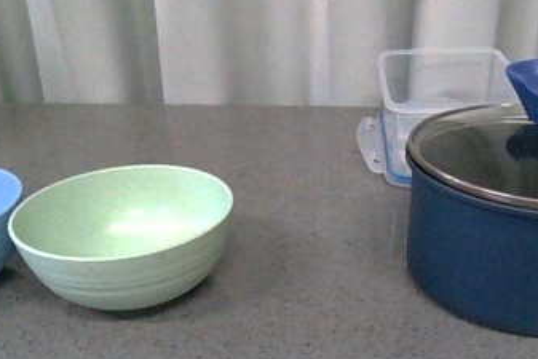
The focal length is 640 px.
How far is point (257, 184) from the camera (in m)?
0.563
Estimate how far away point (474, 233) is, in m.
0.350
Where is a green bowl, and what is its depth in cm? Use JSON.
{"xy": [128, 238], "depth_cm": 44.7}
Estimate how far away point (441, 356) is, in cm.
35.7
